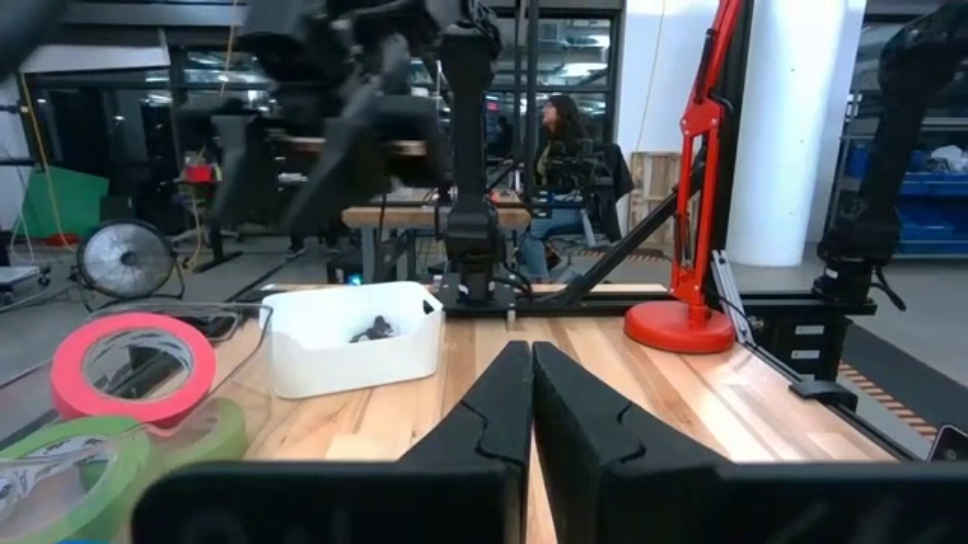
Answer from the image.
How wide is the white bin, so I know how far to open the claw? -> The white bin has a width of 182 mm.
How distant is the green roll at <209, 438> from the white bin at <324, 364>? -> The estimated distance from the green roll at <209, 438> to the white bin at <324, 364> is 132 mm.
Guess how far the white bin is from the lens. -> The white bin is at a depth of 514 mm.
